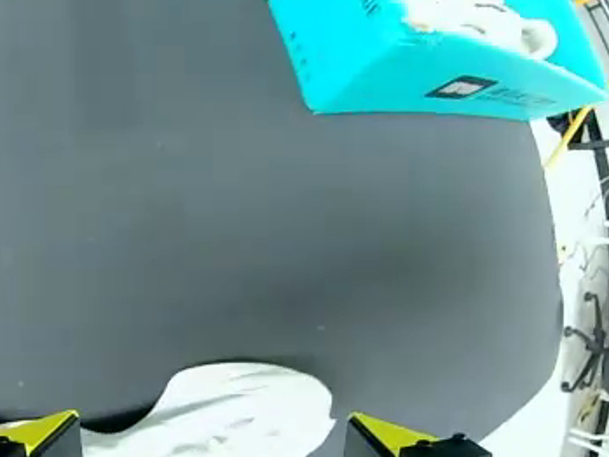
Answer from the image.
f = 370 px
point x=431, y=347 / point x=341, y=225 distance (millimeters) ... 164
est. distance point x=133, y=234 to point x=203, y=246 (millimeters) ... 54
point x=79, y=236 depth (millimeters) ... 237
